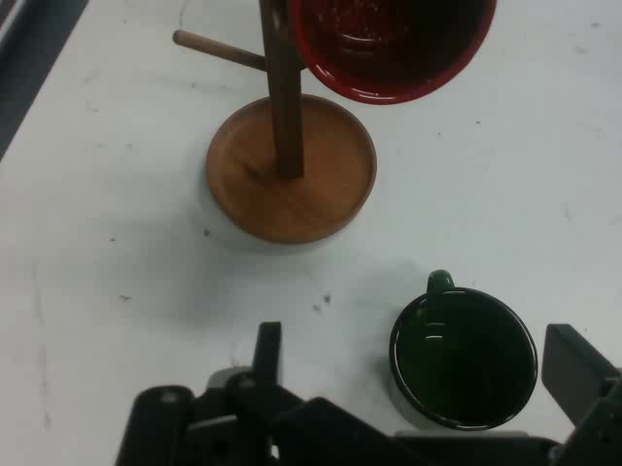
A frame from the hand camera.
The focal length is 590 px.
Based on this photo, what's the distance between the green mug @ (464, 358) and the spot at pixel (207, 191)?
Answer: 25.6 centimeters
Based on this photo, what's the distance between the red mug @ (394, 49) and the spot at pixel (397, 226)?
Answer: 17.6 centimeters
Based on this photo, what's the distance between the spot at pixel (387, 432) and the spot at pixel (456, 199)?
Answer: 20.5 centimeters
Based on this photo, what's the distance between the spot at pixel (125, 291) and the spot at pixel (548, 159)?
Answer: 38.1 centimeters
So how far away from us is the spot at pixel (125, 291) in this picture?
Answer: 47.7 centimeters
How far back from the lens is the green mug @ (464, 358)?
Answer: 42.3 centimeters
